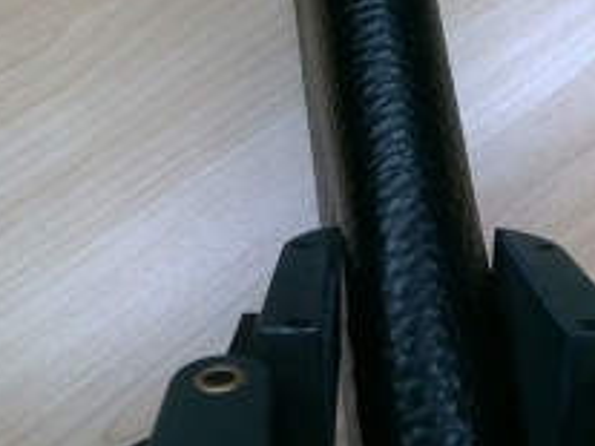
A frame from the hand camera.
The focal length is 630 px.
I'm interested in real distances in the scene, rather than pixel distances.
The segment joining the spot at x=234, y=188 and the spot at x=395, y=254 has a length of 10.3 cm.
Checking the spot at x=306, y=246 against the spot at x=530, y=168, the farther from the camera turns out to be the spot at x=530, y=168.
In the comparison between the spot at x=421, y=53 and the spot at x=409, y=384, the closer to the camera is the spot at x=409, y=384.
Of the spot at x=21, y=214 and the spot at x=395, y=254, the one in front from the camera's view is the spot at x=395, y=254.
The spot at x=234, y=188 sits 19.1 cm from the camera.
